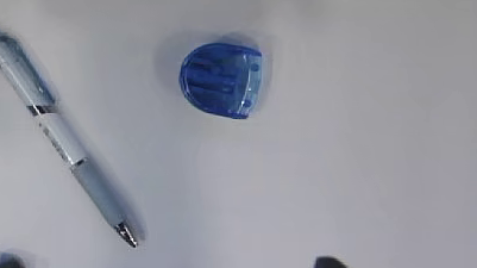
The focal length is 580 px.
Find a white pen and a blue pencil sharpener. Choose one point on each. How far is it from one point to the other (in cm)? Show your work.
White pen: at (2, 45), depth: about 31.3 cm
Blue pencil sharpener: at (221, 74), depth: about 29.5 cm
Gap across the image: about 11.7 cm
Depth gap = 31.3 - 29.5 = 1.8 cm
Total distance = sqrt(gap across the image^2 + depth gap^2) = sqrt(11.7^2 + 1.8^2) = 11.8 cm
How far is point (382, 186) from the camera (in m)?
0.30
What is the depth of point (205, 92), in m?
0.30
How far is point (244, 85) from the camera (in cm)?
29.5
